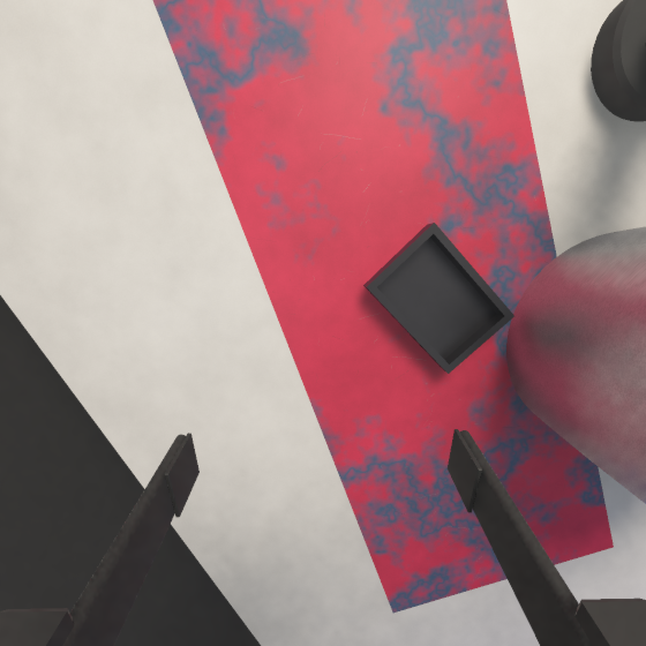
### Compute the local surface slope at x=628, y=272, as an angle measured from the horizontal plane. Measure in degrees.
88

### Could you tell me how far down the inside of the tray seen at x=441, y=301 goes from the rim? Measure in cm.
1.2

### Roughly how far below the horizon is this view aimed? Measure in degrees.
78

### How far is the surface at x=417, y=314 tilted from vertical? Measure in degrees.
90

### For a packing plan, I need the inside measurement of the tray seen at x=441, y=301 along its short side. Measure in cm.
5.9

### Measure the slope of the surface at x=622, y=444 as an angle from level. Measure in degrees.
89

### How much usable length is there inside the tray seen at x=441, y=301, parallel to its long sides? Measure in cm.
9.1

